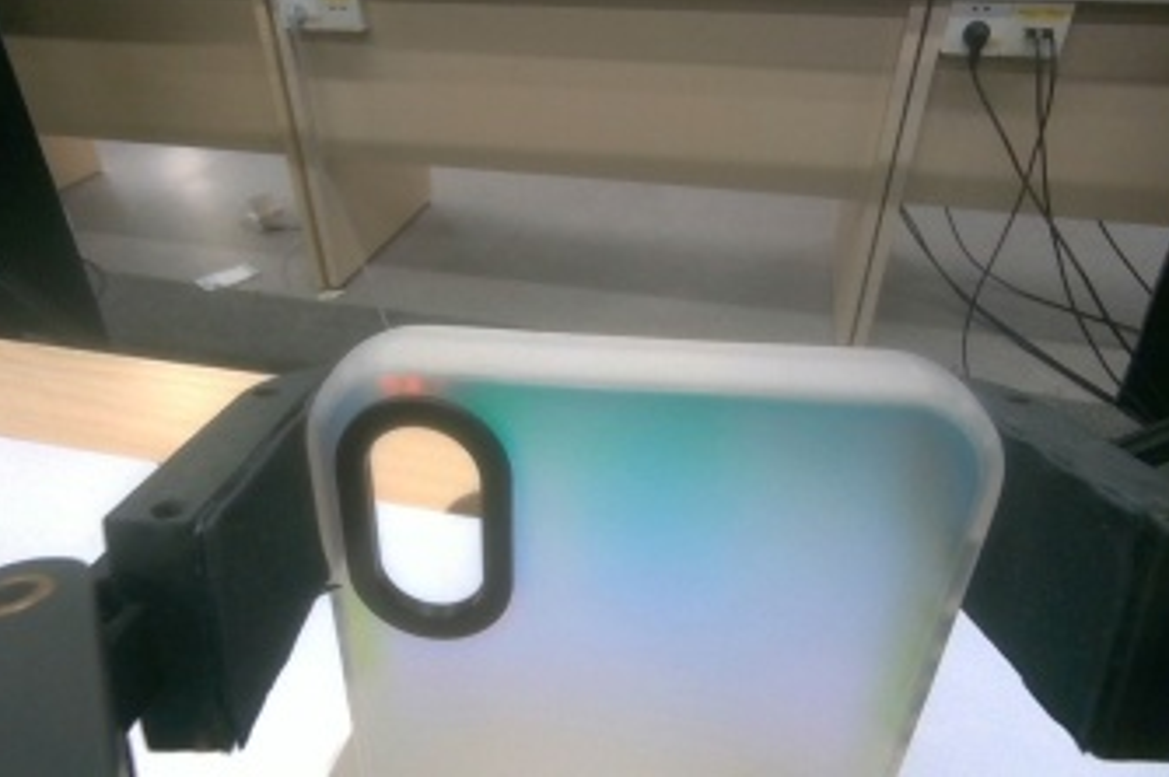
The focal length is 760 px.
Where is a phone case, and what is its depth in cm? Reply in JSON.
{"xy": [743, 488], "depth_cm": 7.8}
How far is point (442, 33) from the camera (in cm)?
141.9
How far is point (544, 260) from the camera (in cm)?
192.2
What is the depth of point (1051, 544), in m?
0.080
